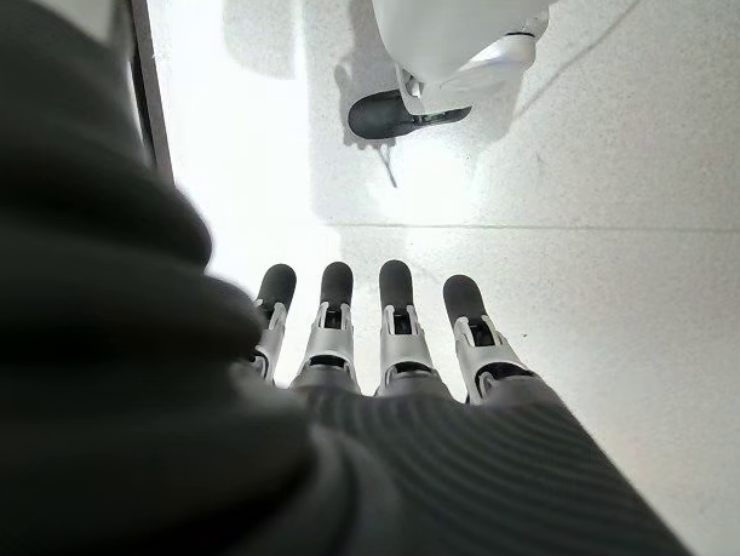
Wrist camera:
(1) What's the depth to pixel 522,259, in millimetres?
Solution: 590 mm
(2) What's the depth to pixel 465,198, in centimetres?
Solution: 57.0 cm
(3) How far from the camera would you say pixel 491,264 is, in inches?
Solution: 23.2 in
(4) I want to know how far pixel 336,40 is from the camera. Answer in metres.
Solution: 0.509 m
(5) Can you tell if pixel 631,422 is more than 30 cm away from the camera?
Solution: yes
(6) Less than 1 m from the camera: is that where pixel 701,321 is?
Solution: yes
